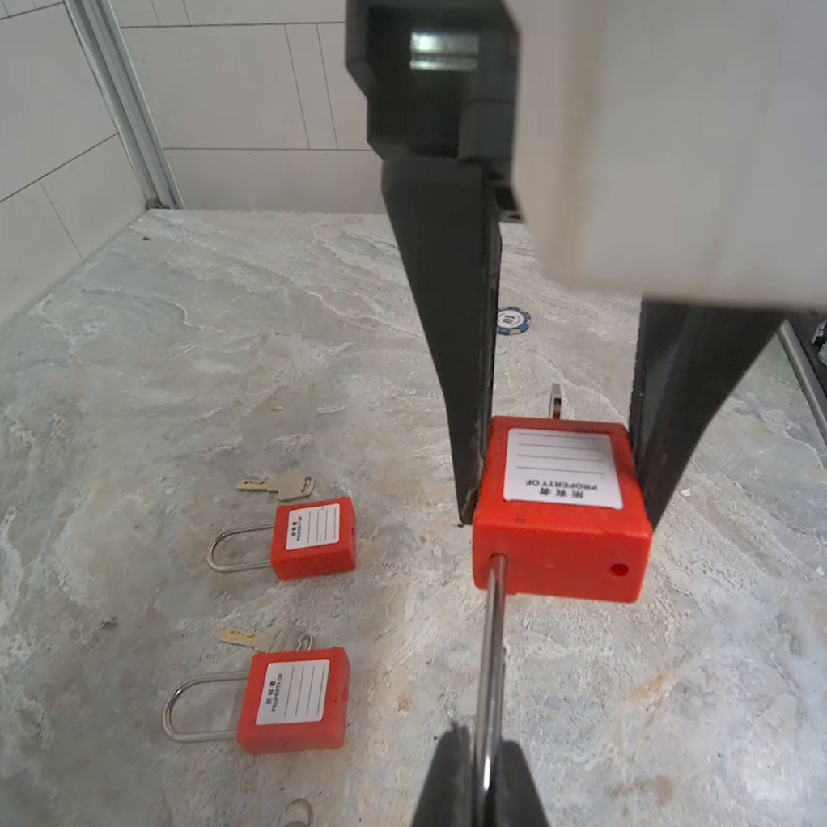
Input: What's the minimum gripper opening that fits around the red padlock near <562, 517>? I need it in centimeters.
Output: 4 cm
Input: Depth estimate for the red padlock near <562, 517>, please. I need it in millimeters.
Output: 114 mm
